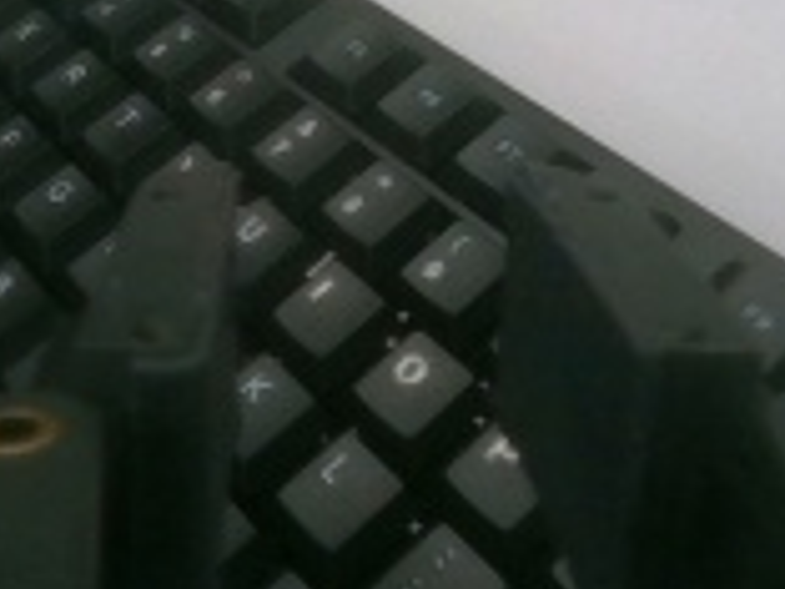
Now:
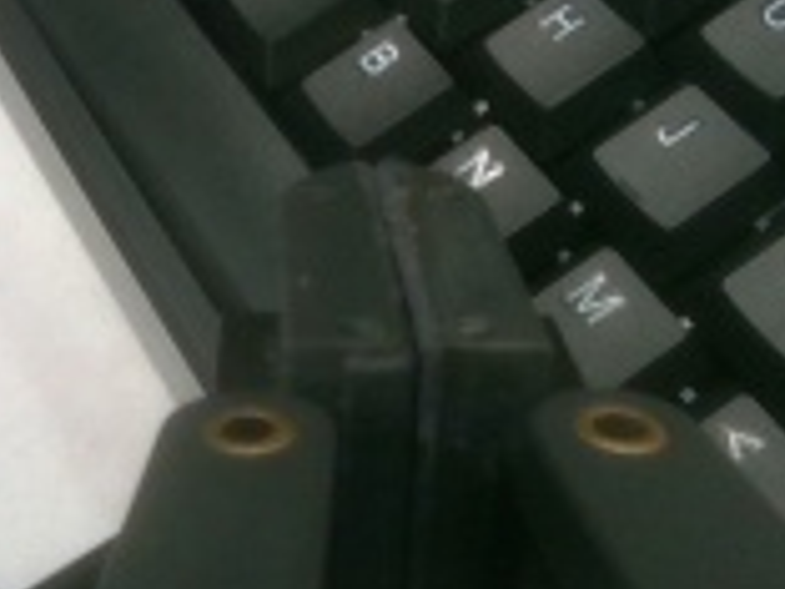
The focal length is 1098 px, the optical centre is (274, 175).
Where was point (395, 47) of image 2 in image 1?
[9, 276]
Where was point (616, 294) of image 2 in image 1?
hidden
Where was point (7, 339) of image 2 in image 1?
out of view
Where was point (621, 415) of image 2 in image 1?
on the gripper
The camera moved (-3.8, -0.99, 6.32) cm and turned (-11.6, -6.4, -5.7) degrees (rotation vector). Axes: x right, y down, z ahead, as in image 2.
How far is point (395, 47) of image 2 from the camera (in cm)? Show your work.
Same point in image 1: (9, 276)
Lens distortion: small
Without the rotation = (9, 276) rotated by (11.6, 6.4, 5.7) degrees = (138, 33)
Disparity in x = 138 - 395 = -257 px
Pixels from centre = 138 - 274 = -136 px
Depth = (focal length * move right - pixels from centre * move ahead) / disparity = (1098 * (-3.8) - (-136) * 6.32) / (-257) = (-4172.4 - (-859.52)) / (-257) = -3312.88 / (-257) = 12.9 cm
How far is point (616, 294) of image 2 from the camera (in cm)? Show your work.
Same point in image 1: hidden, so can't triangulate
Depth ~ 10.8 cm
